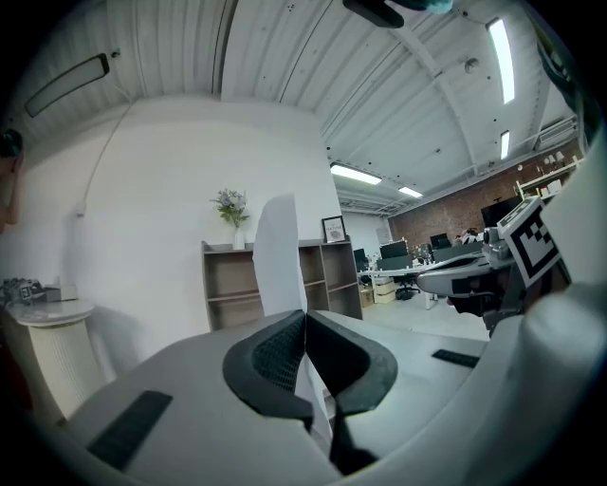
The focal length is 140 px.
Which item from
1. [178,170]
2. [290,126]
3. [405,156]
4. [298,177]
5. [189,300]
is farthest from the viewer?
[405,156]

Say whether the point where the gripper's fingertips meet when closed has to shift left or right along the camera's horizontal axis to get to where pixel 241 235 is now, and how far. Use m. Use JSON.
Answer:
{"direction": "left", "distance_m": 0.358}

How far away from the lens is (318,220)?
42.57 inches

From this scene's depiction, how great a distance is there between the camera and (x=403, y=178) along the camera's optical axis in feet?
10.800

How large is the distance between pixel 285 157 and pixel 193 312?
1.264 metres

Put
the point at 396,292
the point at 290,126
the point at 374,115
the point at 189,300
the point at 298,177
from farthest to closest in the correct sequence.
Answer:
the point at 396,292 → the point at 374,115 → the point at 290,126 → the point at 298,177 → the point at 189,300

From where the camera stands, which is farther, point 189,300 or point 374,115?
point 374,115

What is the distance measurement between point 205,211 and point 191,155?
47.1cm

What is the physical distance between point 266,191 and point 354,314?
3.522 ft

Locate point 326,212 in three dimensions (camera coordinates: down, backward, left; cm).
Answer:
(-24.1, -113.6, -17.3)

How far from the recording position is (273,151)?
1047mm

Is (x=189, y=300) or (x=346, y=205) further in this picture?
(x=346, y=205)

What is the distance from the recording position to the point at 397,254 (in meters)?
2.689

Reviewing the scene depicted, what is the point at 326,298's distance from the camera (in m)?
0.811

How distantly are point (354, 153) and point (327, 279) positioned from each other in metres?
2.483

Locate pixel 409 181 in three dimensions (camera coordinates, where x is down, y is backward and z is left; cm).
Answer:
(-174.7, -344.9, -301.6)

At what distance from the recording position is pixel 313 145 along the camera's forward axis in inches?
50.10

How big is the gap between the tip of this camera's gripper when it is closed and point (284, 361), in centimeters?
4.7

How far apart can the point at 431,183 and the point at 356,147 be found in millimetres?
3314

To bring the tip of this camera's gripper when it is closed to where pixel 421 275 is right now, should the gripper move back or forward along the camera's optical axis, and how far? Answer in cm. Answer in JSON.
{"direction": "forward", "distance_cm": 5.9}

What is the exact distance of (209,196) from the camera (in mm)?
775

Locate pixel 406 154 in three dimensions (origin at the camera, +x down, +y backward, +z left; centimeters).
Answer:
(-183.3, -235.1, -211.1)

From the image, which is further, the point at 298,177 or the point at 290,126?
the point at 290,126

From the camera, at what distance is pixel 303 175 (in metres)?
1.119

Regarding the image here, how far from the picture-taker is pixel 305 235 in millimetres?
1004

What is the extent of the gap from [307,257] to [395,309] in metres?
2.663

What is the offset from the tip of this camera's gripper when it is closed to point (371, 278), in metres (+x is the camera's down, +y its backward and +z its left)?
(0.858, -3.198, -1.627)
